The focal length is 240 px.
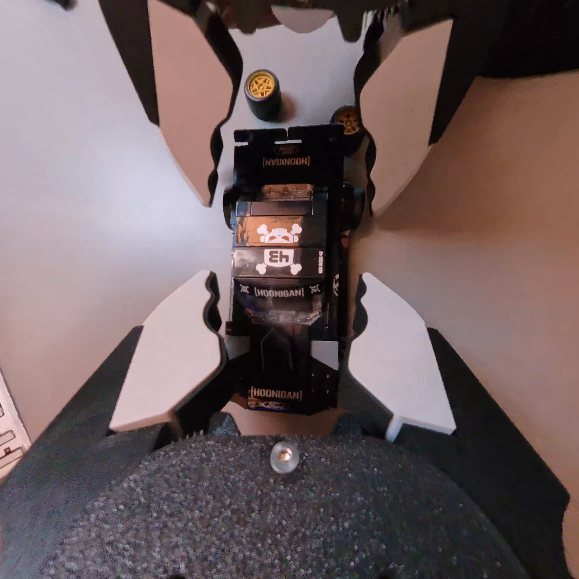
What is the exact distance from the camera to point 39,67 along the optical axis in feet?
0.63

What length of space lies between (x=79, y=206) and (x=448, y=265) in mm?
265

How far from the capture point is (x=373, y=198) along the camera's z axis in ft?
0.43

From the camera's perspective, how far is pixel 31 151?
0.19 m

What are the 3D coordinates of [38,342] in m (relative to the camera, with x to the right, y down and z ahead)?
(-0.183, 0.038, 0.177)

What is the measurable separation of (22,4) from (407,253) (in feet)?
1.19

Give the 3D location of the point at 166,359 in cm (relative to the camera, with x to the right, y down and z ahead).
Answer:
(-3.7, 2.1, 7.4)

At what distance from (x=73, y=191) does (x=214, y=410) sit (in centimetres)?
21.1

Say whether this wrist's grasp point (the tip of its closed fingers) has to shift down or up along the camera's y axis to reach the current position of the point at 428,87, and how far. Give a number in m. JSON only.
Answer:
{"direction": "up", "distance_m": 0.061}

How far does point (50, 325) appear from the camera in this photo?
0.18 m

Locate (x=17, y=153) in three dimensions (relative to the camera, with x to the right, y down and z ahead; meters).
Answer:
(-0.213, -0.106, 0.190)

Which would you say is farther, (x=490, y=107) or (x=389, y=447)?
(x=490, y=107)

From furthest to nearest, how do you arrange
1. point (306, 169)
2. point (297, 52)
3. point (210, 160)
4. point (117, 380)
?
point (297, 52) > point (306, 169) > point (210, 160) > point (117, 380)

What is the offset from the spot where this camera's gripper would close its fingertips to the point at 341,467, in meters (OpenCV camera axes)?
(0.011, 0.044, -0.096)

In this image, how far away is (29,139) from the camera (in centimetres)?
18.9

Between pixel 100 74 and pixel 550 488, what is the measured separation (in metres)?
0.40

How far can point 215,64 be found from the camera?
0.08m

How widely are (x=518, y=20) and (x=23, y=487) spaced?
0.29 meters

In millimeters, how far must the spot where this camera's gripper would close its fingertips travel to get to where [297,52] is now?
164

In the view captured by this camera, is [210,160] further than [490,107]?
No

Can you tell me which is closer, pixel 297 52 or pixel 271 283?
pixel 271 283

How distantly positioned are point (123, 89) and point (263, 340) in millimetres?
219

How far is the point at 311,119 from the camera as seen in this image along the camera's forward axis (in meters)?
0.17

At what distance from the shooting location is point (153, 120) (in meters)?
0.10

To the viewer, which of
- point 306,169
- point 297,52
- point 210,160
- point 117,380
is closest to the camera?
point 117,380

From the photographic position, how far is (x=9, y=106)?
193mm

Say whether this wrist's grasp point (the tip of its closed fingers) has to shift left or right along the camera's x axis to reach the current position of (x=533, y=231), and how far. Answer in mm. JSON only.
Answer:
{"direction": "right", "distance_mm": 154}
